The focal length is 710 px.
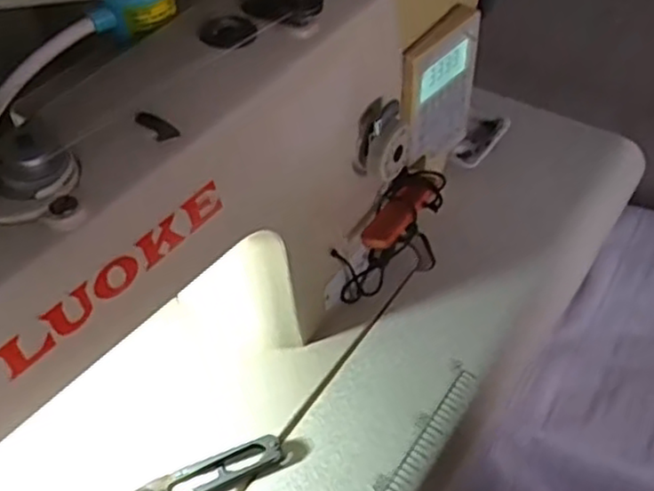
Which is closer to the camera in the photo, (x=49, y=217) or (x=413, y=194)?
(x=49, y=217)

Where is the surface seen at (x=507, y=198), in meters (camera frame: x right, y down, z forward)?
(0.155, -0.040, 0.607)

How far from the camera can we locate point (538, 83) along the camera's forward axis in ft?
3.415

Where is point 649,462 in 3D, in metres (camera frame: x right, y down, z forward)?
(0.294, 0.198, 0.641)

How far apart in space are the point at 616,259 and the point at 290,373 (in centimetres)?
45.2

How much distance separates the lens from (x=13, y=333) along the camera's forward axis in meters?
0.286

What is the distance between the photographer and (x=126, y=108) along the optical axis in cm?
34.3

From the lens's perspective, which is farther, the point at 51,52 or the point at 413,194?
the point at 413,194

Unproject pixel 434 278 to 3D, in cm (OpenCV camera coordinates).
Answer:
(8.3, 2.6, 55.0)

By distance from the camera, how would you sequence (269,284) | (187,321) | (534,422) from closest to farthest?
(269,284), (187,321), (534,422)

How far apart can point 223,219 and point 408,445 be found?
0.200 m

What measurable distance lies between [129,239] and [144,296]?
0.033 meters

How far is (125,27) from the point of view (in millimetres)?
412

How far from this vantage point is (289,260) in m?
0.440

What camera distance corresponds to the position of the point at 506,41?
41.05 inches

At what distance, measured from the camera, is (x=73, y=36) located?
40.9 cm

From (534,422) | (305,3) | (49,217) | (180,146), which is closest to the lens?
(49,217)

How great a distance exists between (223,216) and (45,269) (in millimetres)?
99

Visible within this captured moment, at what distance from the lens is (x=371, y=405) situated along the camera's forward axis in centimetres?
47.8

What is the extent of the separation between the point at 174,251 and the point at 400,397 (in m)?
0.211

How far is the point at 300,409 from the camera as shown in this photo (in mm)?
477

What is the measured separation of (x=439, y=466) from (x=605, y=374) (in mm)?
342

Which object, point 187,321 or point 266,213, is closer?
point 266,213
